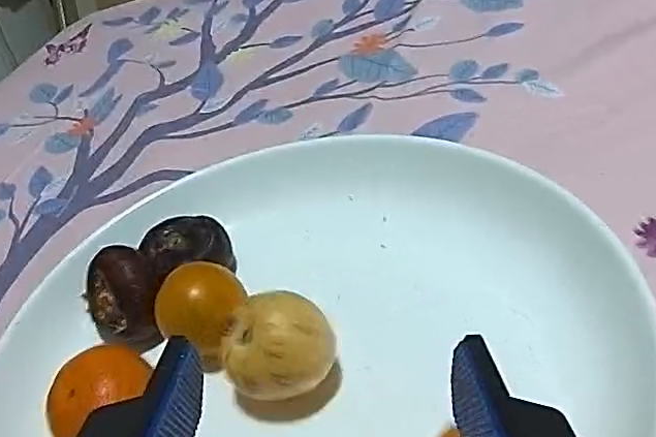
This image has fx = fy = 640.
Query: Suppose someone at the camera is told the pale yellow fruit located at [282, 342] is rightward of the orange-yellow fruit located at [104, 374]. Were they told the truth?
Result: Yes
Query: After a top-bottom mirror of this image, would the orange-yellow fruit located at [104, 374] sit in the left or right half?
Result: Left
